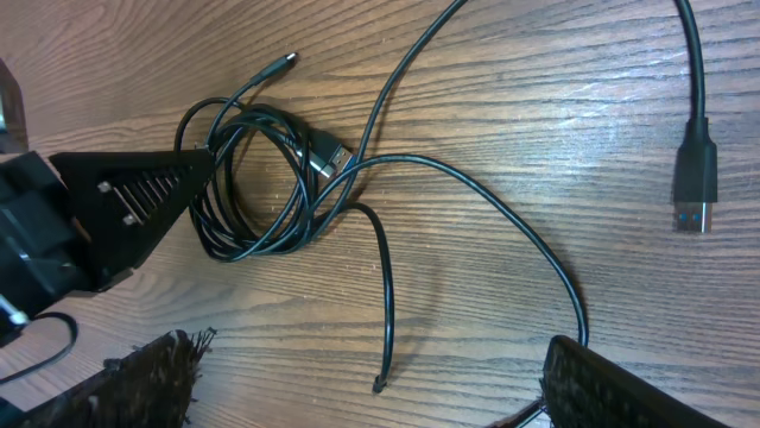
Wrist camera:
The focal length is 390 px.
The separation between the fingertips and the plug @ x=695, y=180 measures 16.7 centimeters.
